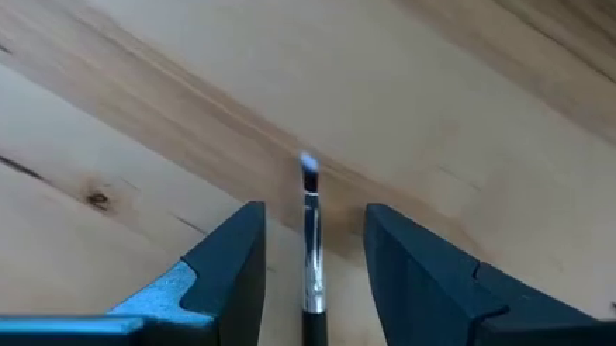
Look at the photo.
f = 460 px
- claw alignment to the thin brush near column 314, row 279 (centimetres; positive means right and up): (-0.2, -1.2)
